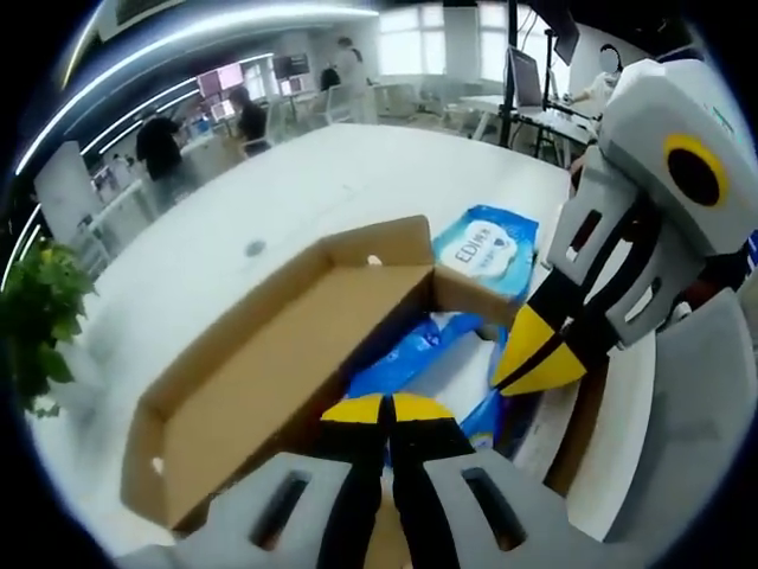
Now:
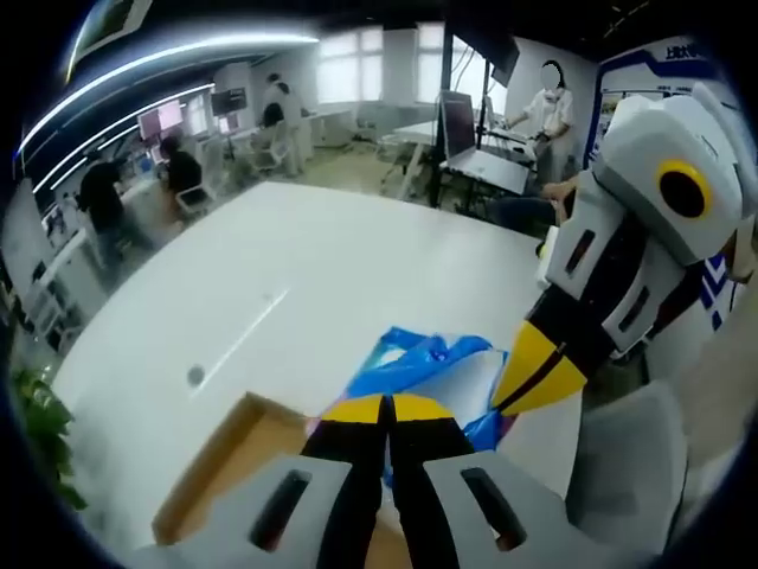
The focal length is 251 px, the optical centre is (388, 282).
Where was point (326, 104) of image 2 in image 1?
[388, 76]
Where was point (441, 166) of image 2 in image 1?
[511, 114]
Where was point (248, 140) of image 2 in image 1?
[310, 103]
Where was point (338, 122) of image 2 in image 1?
[401, 94]
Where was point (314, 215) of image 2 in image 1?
[391, 141]
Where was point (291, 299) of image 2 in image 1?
[371, 190]
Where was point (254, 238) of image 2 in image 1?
[330, 155]
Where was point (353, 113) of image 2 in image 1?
[417, 85]
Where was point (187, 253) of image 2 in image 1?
[257, 169]
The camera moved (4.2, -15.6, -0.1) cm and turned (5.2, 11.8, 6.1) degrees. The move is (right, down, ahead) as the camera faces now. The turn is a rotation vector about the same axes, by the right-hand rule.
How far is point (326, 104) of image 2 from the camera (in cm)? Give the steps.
In image 1: (388, 76)
Lens distortion: too large to triangulate
Depth by eye ≈ 383.9 cm
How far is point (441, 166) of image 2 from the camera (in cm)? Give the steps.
In image 1: (511, 114)
Lens distortion: too large to triangulate
Depth by eye ≈ 70.7 cm
